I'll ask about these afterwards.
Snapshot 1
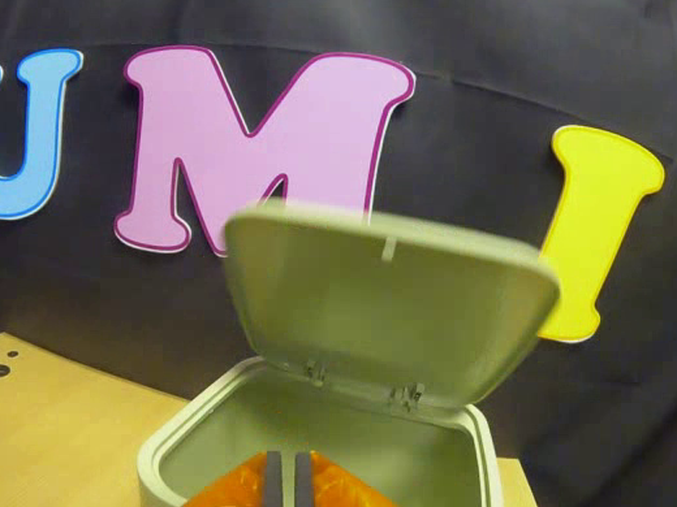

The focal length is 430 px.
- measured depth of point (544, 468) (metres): 0.553
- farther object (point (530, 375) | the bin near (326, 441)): point (530, 375)
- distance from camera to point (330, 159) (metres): 0.440
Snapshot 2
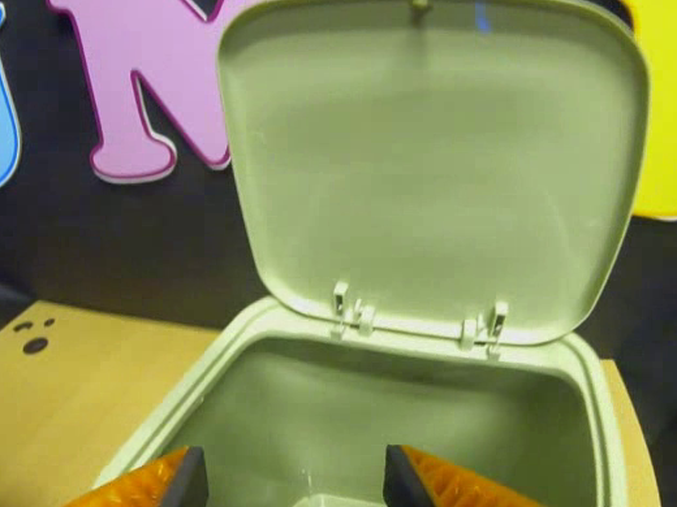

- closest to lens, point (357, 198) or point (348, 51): point (348, 51)
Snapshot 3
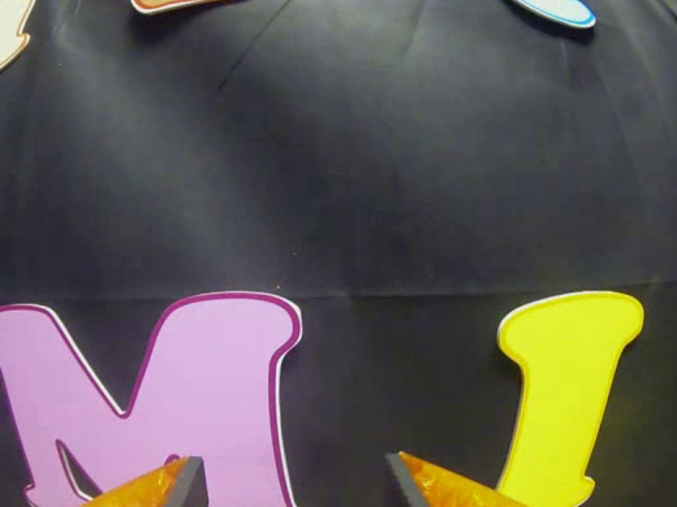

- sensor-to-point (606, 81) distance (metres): 0.357
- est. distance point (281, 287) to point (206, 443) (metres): 0.168
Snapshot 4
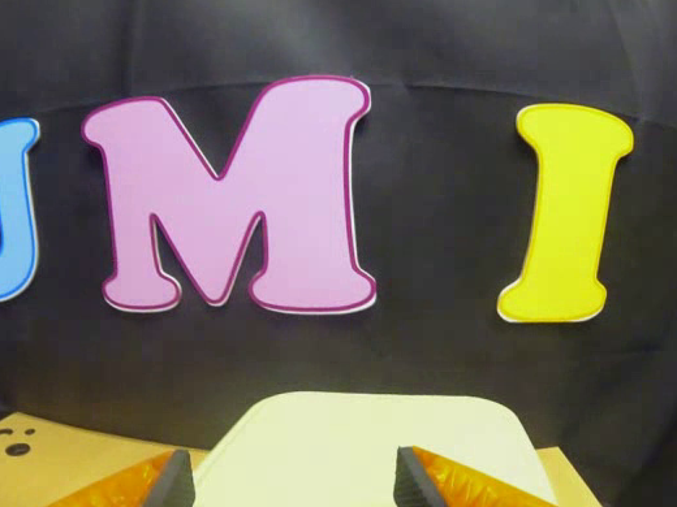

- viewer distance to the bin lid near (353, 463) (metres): 0.216
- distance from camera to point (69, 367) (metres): 0.539
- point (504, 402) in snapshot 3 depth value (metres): 0.315
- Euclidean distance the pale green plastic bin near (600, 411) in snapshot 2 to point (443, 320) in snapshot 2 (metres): 0.102
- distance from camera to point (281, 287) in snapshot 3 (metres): 0.318
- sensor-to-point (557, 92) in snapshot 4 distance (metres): 0.393
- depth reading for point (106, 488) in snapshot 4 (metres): 0.093
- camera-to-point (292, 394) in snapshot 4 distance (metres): 0.317
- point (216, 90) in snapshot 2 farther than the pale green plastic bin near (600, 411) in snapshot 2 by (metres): 0.195
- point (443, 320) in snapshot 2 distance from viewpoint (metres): 0.219
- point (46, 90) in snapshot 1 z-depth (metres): 0.436
